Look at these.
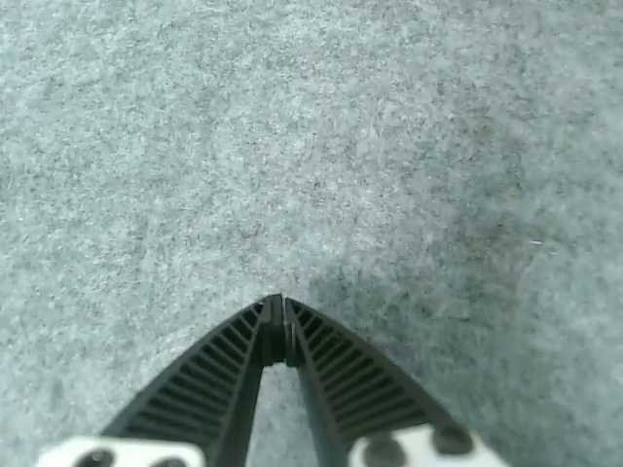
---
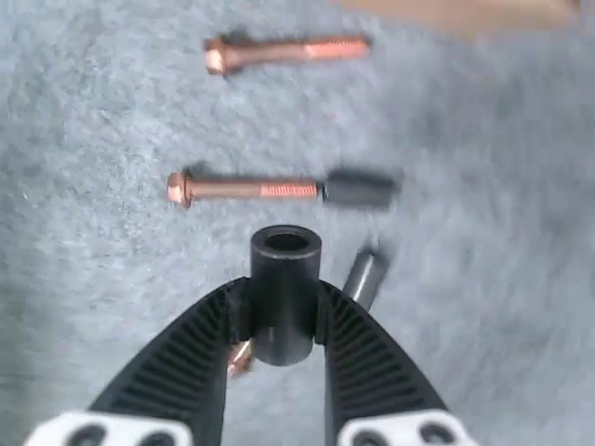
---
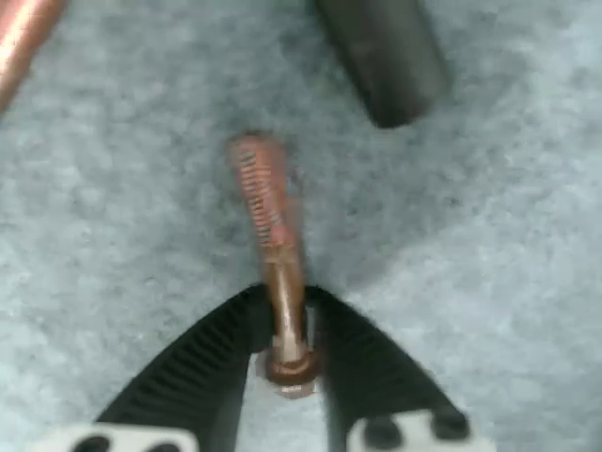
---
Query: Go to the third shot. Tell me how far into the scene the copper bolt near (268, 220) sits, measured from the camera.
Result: About 4.0 in from the camera.
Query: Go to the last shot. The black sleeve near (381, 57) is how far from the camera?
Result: Close to 3.0 in.
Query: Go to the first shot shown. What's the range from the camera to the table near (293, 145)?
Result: Around 7.1 in.
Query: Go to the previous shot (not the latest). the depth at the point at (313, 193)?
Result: Its depth is about 8.5 in.
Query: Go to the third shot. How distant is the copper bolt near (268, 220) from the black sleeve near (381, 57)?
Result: Just about 1.7 in.
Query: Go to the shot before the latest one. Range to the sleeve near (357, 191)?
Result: Approximately 8.1 in.
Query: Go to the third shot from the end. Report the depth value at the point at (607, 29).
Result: Depth: 7.4 in.
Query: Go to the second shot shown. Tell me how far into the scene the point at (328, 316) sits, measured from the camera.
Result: Looks like 4.5 in.
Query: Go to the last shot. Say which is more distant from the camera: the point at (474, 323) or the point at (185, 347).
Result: The point at (474, 323), I'd say.
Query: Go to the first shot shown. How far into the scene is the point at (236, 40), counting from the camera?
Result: Around 7.8 in.
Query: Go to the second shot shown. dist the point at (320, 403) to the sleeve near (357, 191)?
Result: Just about 5.5 in.
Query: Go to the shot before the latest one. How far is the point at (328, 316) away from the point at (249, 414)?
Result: I get 7.2 in.
